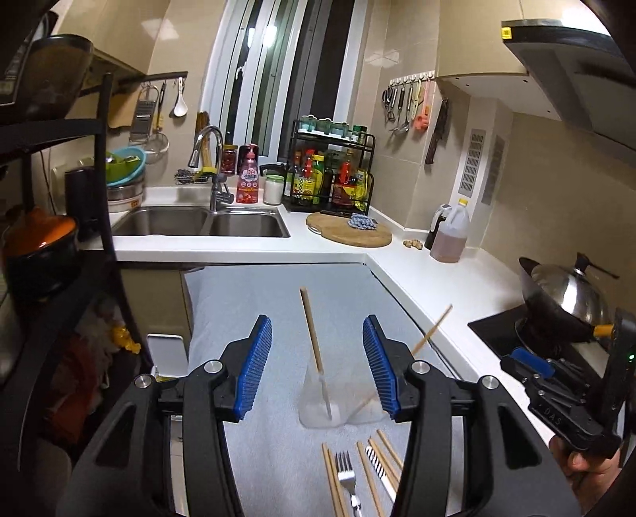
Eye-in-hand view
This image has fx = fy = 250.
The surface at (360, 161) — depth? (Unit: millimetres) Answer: 1192
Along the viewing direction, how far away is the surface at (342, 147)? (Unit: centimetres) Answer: 115.1
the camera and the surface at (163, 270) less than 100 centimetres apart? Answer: yes
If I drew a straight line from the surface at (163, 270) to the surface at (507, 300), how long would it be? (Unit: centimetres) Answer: 111.3
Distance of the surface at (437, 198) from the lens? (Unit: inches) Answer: 36.2
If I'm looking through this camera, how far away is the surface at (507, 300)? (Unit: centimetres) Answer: 64.4
